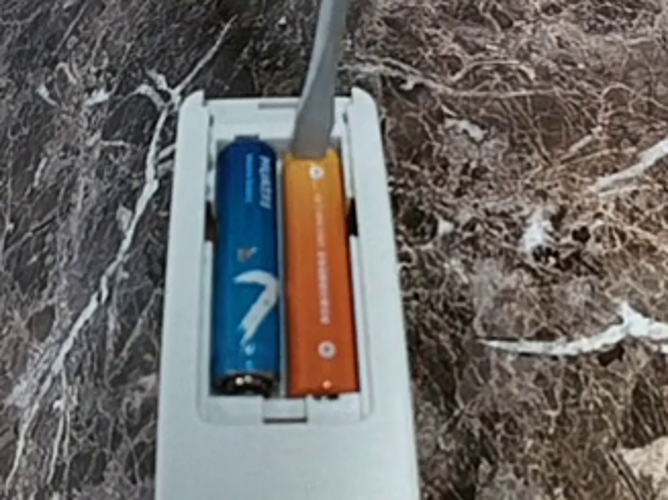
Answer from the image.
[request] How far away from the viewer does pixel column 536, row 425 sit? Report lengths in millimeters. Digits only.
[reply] 199
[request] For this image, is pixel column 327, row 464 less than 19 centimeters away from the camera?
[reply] Yes
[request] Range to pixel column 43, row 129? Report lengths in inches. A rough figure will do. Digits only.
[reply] 13
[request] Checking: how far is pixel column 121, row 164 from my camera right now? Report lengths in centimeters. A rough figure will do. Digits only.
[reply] 30
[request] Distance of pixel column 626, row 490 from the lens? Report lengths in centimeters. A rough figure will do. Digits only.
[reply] 18
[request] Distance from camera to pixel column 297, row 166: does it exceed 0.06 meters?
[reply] Yes
